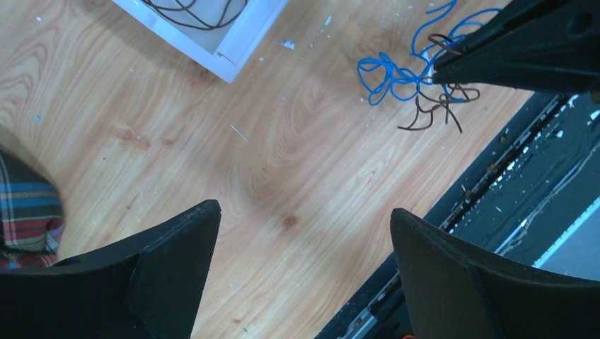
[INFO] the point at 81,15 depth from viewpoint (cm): 25.3
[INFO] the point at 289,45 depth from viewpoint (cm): 27.9
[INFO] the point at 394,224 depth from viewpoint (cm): 14.1
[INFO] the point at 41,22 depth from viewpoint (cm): 25.1
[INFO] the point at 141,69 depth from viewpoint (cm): 26.9
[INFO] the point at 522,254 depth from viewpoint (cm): 36.1
